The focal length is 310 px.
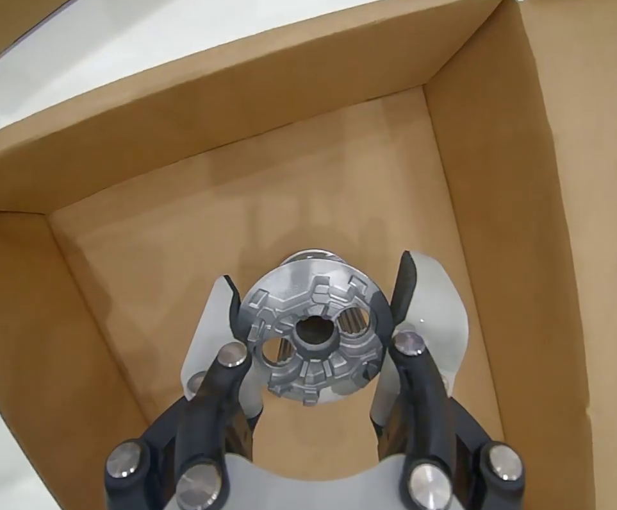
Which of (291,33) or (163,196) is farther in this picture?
(163,196)

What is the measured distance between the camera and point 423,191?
0.559 ft

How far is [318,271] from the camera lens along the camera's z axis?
105 millimetres

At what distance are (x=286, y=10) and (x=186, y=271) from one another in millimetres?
146

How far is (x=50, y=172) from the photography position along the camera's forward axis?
116mm

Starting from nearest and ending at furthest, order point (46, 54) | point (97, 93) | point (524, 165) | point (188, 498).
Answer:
1. point (188, 498)
2. point (97, 93)
3. point (524, 165)
4. point (46, 54)

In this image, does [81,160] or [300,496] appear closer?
[300,496]

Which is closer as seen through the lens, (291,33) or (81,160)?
(291,33)

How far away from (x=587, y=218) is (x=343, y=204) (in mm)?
108

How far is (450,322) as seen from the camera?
9.2cm

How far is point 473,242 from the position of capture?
6.42 inches

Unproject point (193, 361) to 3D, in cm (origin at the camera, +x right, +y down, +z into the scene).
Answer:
(-3.4, 3.2, 9.2)

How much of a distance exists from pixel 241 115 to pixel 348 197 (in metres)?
0.070

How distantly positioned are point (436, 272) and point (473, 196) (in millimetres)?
72

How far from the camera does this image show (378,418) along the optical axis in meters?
0.088

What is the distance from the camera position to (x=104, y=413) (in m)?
0.152

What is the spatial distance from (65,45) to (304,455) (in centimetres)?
25.8

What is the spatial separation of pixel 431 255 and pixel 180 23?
0.597ft

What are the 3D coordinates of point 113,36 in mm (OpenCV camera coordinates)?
(-98, -110, 155)

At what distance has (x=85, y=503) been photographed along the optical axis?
0.122m

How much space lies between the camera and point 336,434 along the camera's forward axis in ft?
0.598

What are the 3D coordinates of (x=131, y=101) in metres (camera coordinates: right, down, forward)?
(-0.051, -0.043, 0.089)

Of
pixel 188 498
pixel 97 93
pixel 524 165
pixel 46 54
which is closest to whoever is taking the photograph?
pixel 188 498
